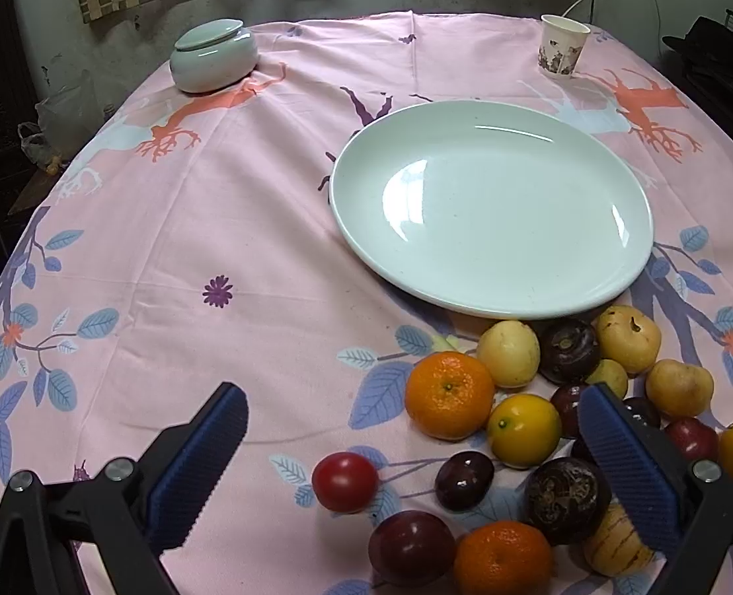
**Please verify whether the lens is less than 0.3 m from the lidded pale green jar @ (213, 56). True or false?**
false

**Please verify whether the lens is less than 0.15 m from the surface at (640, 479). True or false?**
true

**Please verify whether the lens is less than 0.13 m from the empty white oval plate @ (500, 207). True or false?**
false

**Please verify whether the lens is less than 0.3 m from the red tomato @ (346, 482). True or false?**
true

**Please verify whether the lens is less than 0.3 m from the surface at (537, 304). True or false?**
true

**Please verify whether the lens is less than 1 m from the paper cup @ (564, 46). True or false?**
true

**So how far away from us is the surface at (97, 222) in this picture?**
In camera coordinates, the surface at (97, 222) has a depth of 0.346 m.

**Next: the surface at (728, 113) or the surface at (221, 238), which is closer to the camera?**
Looking at the surface at (728, 113) and the surface at (221, 238), the camera sits closer to the surface at (221, 238).

